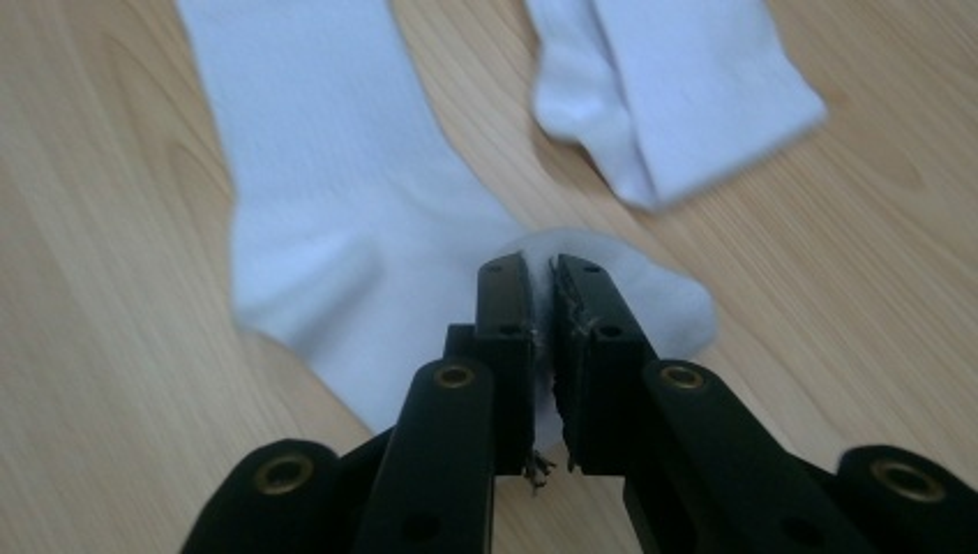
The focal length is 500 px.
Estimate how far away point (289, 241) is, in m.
0.16
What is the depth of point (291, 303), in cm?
15.5
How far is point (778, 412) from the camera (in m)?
0.16
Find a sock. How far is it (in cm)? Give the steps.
Location: (674, 88)
Opposite edges: (536, 105), (822, 105)
Apparent span = 822 - 536 = 286 px
Real span ≈ 11.0 cm
Depth = focal length · real span / apparent span = 500 · 11.0 / 286 = 19.2 cm
